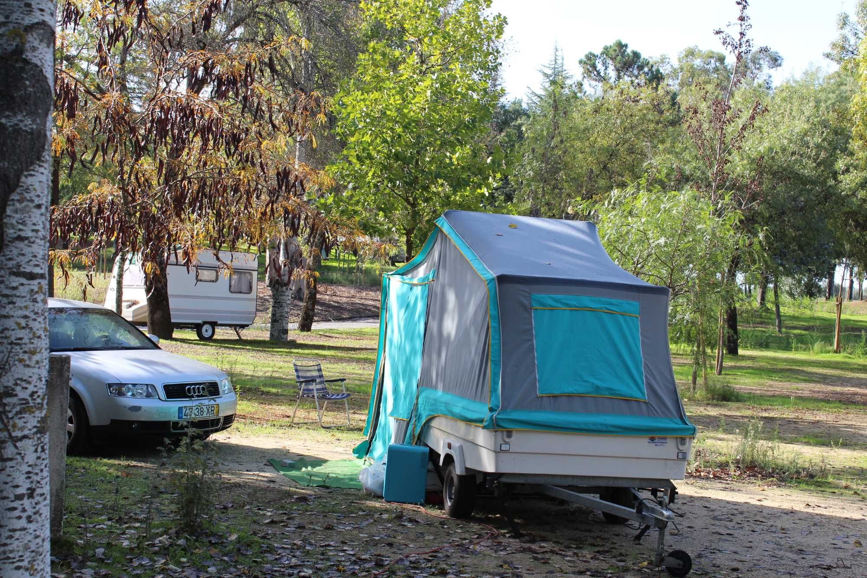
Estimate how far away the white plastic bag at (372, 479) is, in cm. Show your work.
Edges: (377, 461), (377, 496)
Real span ≈ 33.9 cm
Apparent span = 496 − 461 = 35 px
Focal length ≈ 840 px
Depth = focal length × real span / apparent span = 840 × 33.9 / 35 = 813.6 cm
